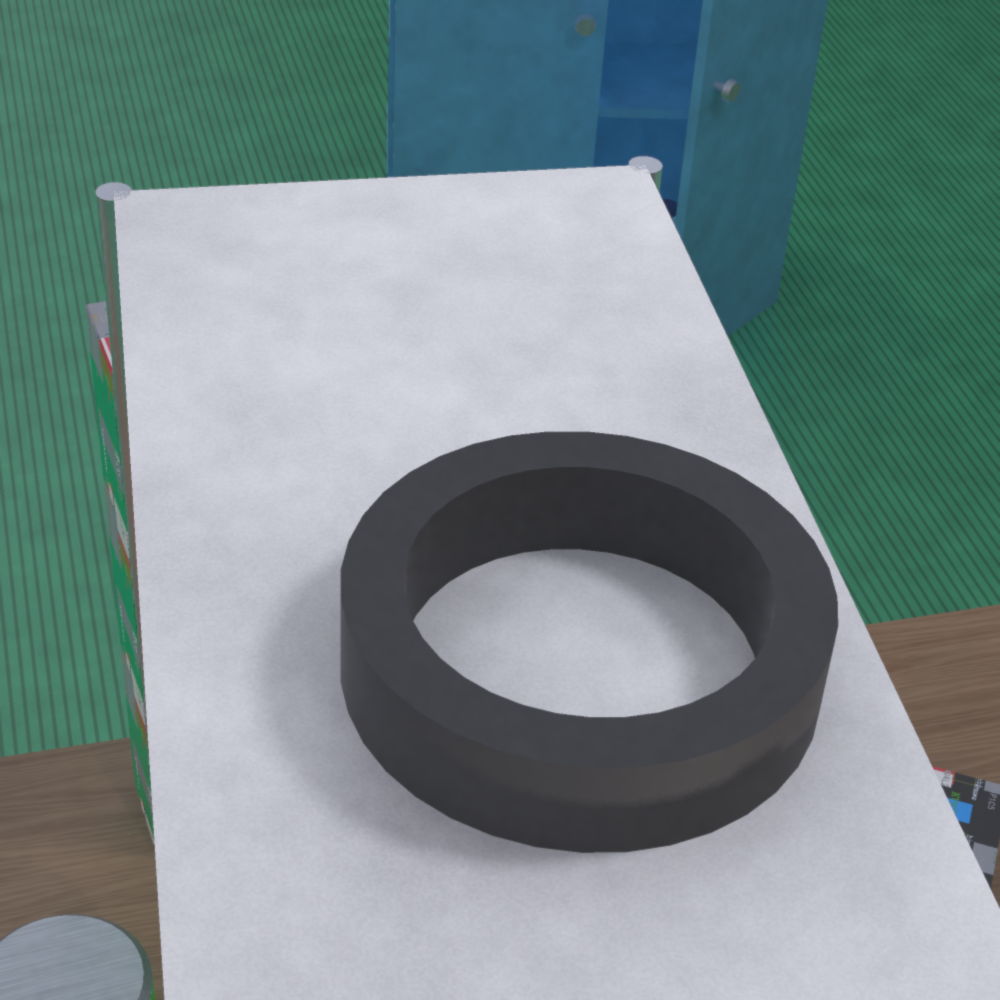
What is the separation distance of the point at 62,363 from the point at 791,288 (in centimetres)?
103.8

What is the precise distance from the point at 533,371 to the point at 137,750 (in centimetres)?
56.6

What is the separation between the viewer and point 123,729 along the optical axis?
207.0cm

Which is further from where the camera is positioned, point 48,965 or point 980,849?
point 980,849

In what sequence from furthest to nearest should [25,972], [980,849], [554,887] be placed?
[980,849]
[25,972]
[554,887]

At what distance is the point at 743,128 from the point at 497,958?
2.199m

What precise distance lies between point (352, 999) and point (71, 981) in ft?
1.979

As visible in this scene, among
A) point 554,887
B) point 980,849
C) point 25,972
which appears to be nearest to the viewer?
point 554,887

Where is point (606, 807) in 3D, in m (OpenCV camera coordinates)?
(0.020, 0.058, 0.363)

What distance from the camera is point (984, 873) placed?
3.315ft

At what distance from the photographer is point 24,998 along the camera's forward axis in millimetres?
895

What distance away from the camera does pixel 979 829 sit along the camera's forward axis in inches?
40.70

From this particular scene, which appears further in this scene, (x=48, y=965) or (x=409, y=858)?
(x=48, y=965)

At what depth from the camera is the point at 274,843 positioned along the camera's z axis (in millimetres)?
369

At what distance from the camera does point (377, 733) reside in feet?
1.253

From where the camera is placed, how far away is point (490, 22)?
247.3 cm

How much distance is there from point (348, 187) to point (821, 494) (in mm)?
1937

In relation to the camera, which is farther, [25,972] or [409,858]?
[25,972]

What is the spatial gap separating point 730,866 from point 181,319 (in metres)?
0.217

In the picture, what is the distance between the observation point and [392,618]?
1.260 ft

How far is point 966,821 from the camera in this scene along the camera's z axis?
40.85 inches

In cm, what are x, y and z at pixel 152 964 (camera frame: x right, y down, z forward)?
(-17.2, 23.0, 95.6)

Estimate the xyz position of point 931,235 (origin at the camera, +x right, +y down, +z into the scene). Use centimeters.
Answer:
(65.5, -40.2, 293.8)
